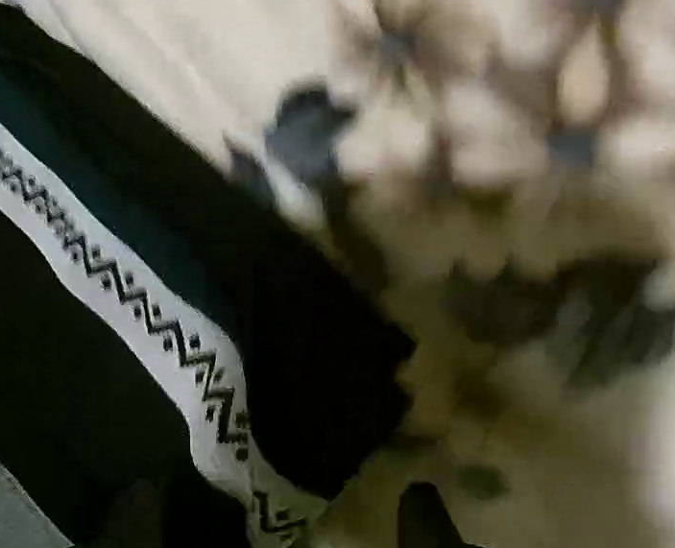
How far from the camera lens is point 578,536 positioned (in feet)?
0.417

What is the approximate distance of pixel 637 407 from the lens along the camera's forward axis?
11.4 cm

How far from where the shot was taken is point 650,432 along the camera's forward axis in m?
0.113

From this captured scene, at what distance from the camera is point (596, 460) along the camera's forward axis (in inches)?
4.75
